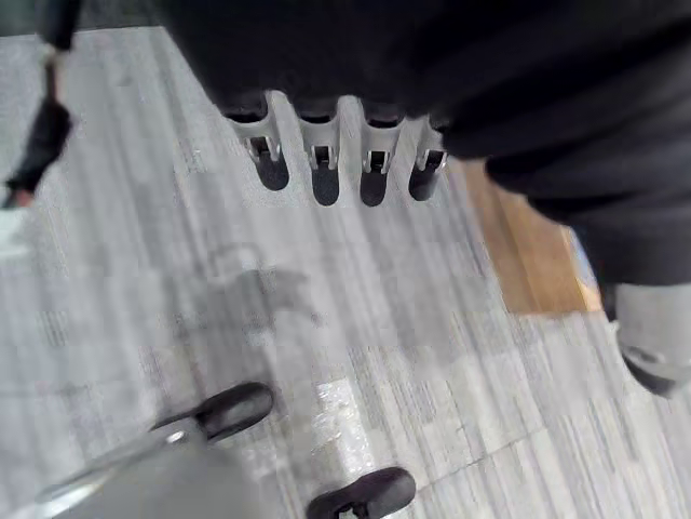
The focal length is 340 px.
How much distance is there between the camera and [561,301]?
0.614m

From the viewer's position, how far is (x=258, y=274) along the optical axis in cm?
60.0

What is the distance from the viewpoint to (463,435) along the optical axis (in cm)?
64.1

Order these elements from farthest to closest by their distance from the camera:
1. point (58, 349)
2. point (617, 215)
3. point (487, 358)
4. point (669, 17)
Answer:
1. point (487, 358)
2. point (58, 349)
3. point (617, 215)
4. point (669, 17)

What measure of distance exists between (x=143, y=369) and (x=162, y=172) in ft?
1.100

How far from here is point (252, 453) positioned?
0.548m

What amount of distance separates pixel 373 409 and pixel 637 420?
0.609 meters

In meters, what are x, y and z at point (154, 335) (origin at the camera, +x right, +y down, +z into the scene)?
(-0.321, 0.091, 0.549)

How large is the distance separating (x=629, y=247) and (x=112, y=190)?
0.693 metres

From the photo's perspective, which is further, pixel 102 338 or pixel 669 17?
pixel 102 338

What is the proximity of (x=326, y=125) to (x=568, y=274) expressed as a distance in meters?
0.594

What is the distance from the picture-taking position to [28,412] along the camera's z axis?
1.607 ft

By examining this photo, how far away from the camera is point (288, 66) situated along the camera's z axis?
0.221 ft

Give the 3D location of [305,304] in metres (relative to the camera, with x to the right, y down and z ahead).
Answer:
(-0.087, 0.045, 0.611)

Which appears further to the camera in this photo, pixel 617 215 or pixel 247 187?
pixel 247 187

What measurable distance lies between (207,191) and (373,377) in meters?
0.450

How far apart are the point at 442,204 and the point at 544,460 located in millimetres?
552

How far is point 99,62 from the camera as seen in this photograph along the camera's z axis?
0.591 m

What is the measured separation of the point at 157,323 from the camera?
0.552 metres

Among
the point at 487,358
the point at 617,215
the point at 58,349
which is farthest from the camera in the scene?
the point at 487,358

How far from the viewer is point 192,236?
0.588m

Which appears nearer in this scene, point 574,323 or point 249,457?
point 249,457

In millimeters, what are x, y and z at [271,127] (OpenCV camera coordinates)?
(-29, -55, 122)
